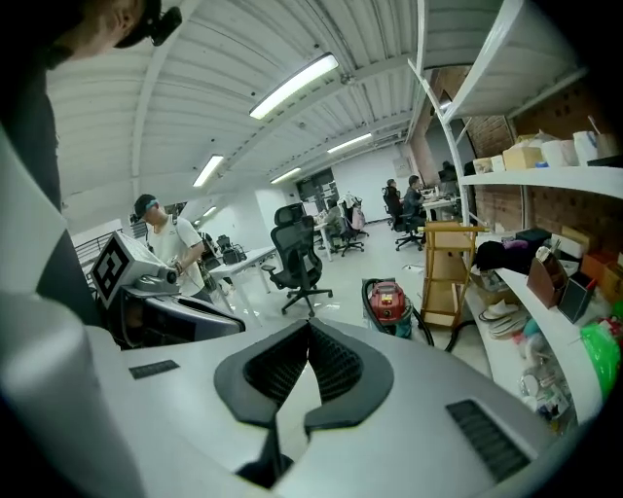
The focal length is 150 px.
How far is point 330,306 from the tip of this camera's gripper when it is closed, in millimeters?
1652

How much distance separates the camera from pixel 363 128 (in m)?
3.157

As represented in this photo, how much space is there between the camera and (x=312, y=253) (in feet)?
5.278

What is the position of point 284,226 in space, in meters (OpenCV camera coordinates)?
(-0.214, -0.187, 1.329)

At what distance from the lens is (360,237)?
4.003 m

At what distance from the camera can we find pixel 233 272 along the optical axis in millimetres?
1403

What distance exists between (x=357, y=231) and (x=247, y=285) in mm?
2560

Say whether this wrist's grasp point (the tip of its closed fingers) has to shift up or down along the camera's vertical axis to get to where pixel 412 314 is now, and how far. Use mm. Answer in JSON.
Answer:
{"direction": "down", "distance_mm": 539}

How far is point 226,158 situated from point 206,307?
151.97 inches

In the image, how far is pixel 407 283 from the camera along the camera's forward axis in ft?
4.913

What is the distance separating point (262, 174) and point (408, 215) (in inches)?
177.65

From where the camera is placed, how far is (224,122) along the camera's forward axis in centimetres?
177.6

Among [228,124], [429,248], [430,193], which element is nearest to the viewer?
[429,248]

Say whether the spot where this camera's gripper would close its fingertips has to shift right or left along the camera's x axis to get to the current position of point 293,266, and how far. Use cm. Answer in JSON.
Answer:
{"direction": "left", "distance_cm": 14.0}

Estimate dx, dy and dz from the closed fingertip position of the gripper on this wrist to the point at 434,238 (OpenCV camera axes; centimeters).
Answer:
(71.7, -9.7, 57.4)

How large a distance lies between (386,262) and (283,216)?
1.781 meters

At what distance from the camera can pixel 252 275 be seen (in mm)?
3491

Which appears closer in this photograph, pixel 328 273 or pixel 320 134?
pixel 328 273

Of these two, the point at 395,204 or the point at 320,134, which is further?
the point at 320,134

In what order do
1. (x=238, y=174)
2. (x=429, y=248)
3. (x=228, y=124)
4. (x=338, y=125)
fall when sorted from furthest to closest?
(x=238, y=174), (x=338, y=125), (x=228, y=124), (x=429, y=248)

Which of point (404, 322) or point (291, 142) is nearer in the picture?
point (404, 322)

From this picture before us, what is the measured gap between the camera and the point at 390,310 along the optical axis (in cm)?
76.5

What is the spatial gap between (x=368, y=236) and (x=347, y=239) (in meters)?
1.044

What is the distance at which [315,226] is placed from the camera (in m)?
2.962

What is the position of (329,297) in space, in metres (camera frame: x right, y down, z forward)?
(0.267, 0.635, 1.785)

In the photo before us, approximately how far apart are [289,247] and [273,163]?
12.829ft

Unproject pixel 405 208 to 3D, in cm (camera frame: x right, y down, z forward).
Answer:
(166.8, -65.2, 222.8)
